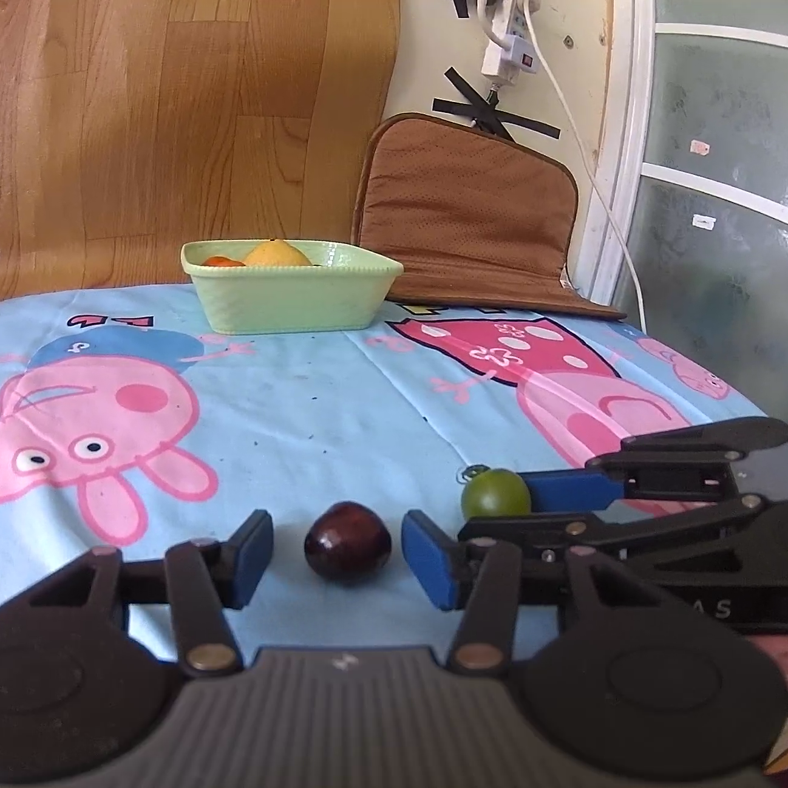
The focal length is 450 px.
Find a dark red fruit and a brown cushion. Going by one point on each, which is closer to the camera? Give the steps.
Dark red fruit: at (346, 543), depth ≈ 14.2 cm
Brown cushion: at (466, 212), depth ≈ 55.1 cm
Comparison: 14.2 < 55.1
Closer: dark red fruit
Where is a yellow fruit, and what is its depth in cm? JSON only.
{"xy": [277, 254], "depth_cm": 32.7}
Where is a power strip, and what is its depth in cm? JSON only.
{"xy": [506, 48], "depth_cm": 39.1}
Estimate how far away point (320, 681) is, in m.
0.051
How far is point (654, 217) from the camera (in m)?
0.537
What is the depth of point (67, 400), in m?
0.222
